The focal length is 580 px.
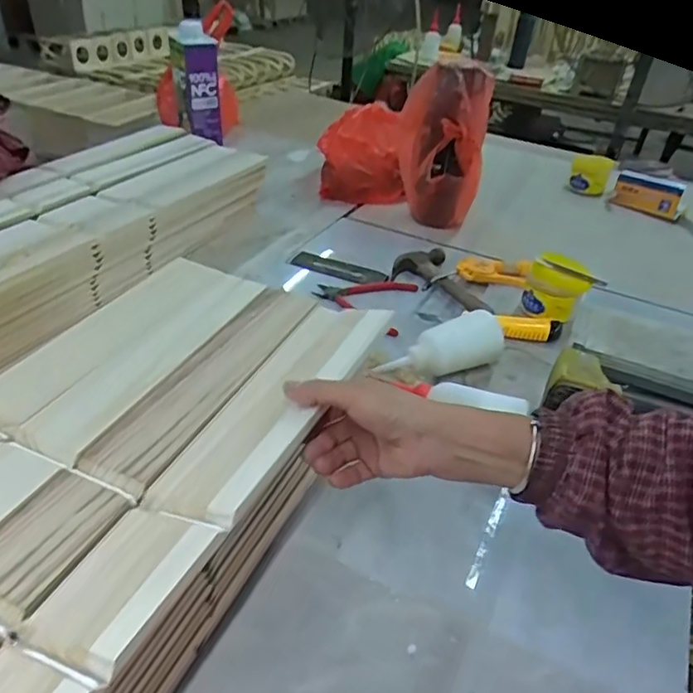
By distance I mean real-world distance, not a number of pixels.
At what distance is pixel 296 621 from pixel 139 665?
0.12m

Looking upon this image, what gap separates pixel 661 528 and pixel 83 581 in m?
0.35

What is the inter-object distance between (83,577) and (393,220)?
2.576 ft

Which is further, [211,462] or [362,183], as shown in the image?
[362,183]

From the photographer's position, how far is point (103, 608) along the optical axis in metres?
0.32

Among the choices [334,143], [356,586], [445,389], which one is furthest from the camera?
[334,143]

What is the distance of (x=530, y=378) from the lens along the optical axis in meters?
0.69

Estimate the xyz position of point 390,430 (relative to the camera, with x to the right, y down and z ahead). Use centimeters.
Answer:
(3.1, 6.0, 40.8)

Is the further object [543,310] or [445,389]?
[543,310]

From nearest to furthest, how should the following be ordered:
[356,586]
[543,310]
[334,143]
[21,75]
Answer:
[356,586]
[543,310]
[334,143]
[21,75]

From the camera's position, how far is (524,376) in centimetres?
69.2

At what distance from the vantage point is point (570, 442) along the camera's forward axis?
37.5 centimetres

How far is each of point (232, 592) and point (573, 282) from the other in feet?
1.81

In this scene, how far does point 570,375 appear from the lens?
0.58 m

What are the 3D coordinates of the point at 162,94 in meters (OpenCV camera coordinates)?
(-0.387, -0.529, 1.207)

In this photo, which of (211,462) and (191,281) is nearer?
(211,462)

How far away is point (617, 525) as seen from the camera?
356mm

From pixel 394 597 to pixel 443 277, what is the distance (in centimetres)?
49.9

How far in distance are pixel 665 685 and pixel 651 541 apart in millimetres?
139

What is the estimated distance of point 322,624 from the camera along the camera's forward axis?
42.6 centimetres

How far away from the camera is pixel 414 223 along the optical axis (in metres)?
1.00

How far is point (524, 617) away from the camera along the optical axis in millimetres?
453

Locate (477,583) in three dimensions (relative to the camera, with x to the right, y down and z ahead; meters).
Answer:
(0.107, 0.193, 0.468)
